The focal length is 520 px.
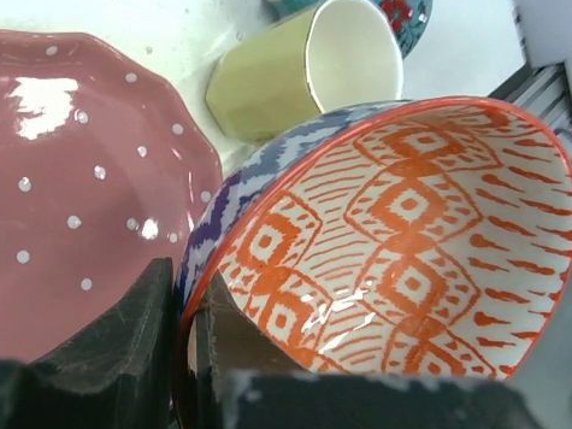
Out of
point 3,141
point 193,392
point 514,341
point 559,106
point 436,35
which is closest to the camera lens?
point 193,392

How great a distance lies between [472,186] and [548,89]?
2.148 feet

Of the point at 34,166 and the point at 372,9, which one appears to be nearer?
the point at 34,166

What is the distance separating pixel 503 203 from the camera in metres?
0.159

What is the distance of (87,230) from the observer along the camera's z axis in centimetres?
26.1

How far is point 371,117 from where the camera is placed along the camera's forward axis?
113 mm

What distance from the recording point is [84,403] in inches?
1.61

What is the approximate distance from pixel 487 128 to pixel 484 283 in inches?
2.38

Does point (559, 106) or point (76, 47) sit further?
point (559, 106)

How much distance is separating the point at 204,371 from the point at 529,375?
73.1 cm

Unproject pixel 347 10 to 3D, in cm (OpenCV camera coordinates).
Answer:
(3.4, -11.7, 30.5)

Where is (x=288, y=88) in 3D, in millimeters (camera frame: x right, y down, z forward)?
(0, -69, 290)

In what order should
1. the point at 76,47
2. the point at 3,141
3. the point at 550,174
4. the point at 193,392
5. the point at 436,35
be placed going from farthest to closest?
the point at 436,35 → the point at 76,47 → the point at 3,141 → the point at 550,174 → the point at 193,392

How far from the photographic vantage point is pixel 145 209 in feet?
0.944

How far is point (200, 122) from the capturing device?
0.364 meters

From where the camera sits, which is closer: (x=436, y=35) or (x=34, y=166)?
(x=34, y=166)

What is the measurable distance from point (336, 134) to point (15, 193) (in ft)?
0.617

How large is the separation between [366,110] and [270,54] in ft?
0.631

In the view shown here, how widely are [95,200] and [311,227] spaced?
14.5 cm

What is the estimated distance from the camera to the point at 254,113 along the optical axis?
1.063 ft

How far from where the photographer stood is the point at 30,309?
23.6cm

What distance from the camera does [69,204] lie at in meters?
0.255

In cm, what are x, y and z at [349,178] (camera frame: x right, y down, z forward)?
(1.9, -1.1, 16.5)
